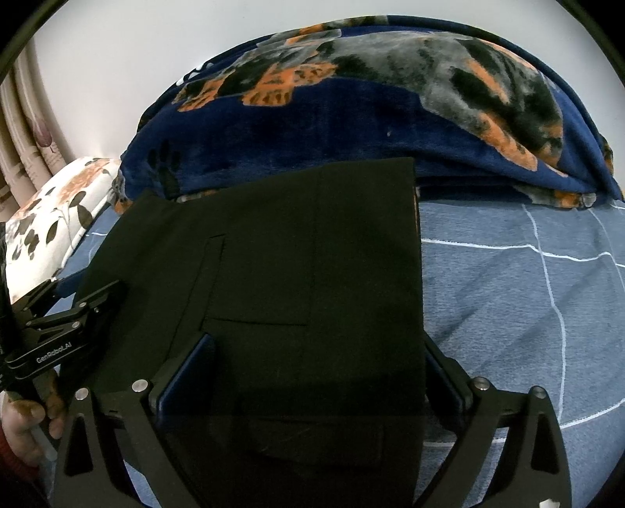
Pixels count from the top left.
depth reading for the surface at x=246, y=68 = 16.9 centimetres
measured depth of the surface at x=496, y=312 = 10.0 centimetres
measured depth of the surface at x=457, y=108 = 10.9 centimetres
